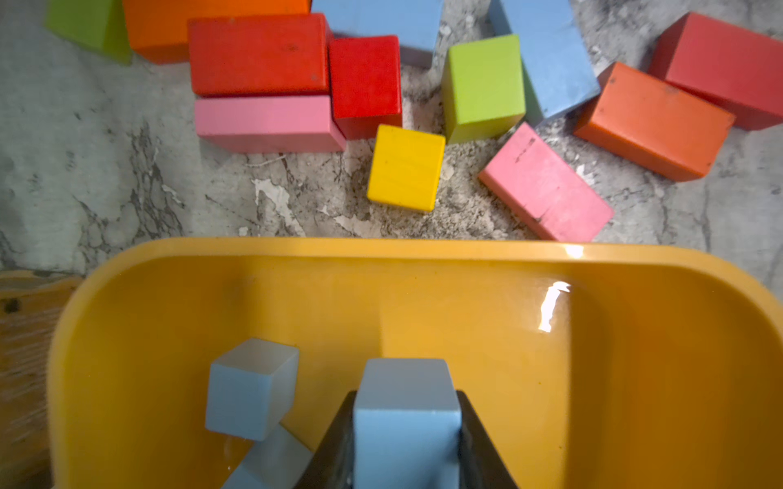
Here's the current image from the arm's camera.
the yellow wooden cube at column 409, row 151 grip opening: 2.8 cm
